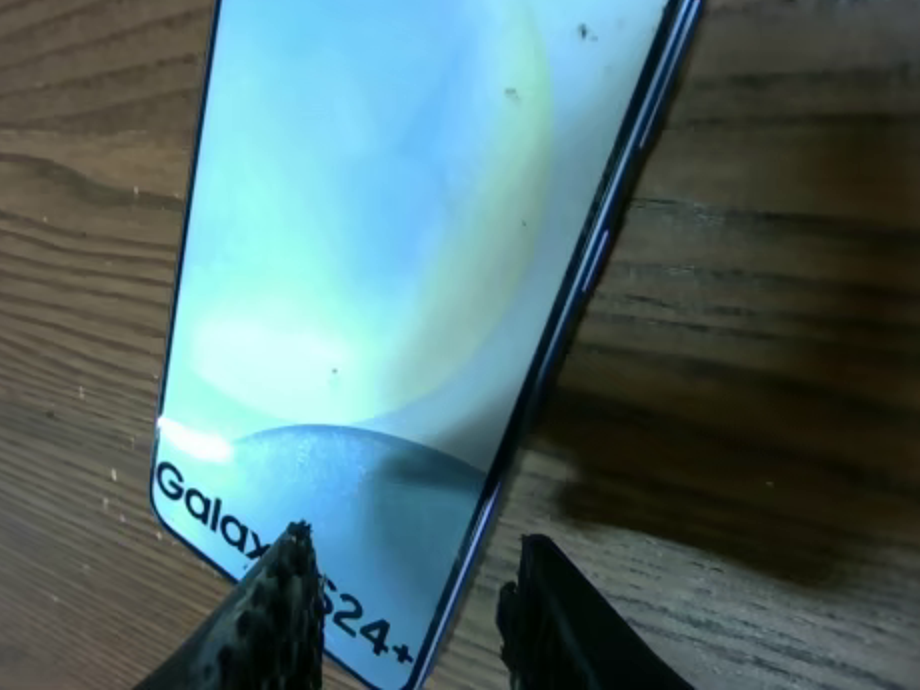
distance gripper fingertips→the phone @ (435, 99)? Round it.

3 inches

